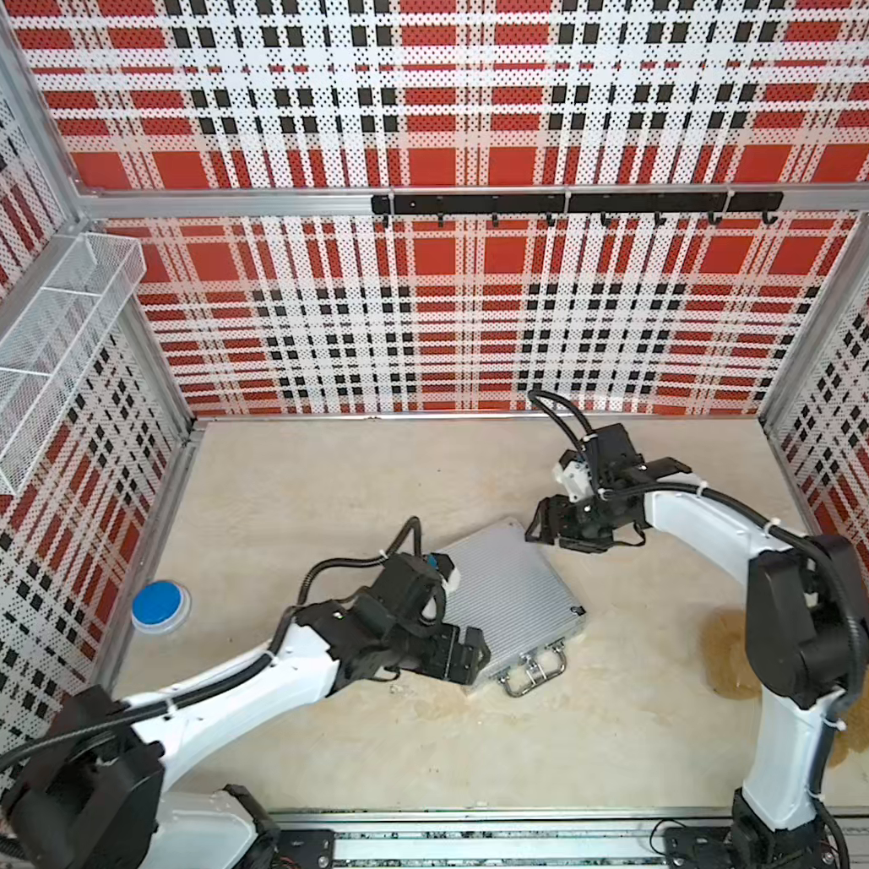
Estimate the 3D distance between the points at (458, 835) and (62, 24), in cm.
111.3
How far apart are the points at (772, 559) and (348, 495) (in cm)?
76.0
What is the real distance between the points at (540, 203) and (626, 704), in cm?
73.1
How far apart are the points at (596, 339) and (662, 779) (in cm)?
74.0
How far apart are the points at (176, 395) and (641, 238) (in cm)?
89.5
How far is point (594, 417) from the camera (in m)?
1.29
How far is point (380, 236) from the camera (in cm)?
97.7
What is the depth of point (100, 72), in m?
0.79
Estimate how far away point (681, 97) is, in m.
0.82
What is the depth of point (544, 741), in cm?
84.4
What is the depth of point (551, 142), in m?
0.87
